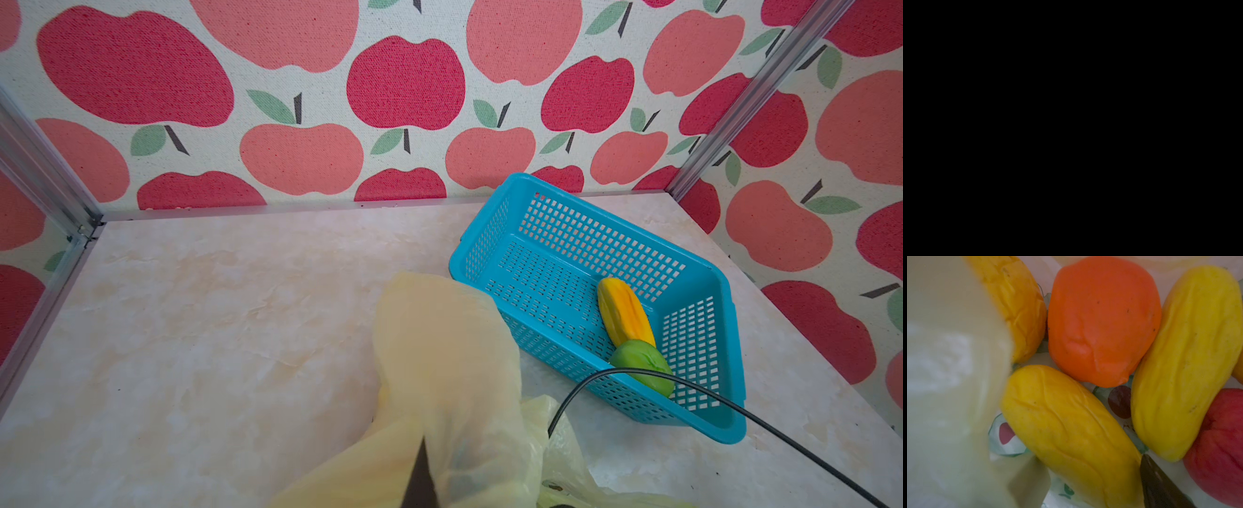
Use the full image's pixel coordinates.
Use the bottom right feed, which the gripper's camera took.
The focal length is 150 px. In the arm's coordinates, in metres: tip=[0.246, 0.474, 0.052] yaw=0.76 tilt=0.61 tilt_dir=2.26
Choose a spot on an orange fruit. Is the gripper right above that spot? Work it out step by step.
Orange fruit: at (1103, 319)
Going straight down, the gripper lands at: (1088, 463)
Offset right in the image ≈ 0.007 m
Offset up in the image ≈ 0.076 m
Image right, in the arm's axes = (cos(yaw), sin(yaw)) = (cos(0.76), sin(0.76)) = (0.725, 0.689)
Image up, in the arm's axes = (-sin(yaw), cos(yaw)) = (-0.689, 0.725)
Move = offset right × image right + offset up × image up = 0.007 × (0.725, 0.689) + 0.076 × (-0.689, 0.725) = (-0.047, 0.060) m
Target = tip + move = (0.246, 0.474) + (-0.047, 0.060) = (0.199, 0.534) m
Length of the move = √((-0.047)² + 0.060²) = 0.076 m
Lined up (within 0.02 m)? 0.076 ≥ 0.02, so no
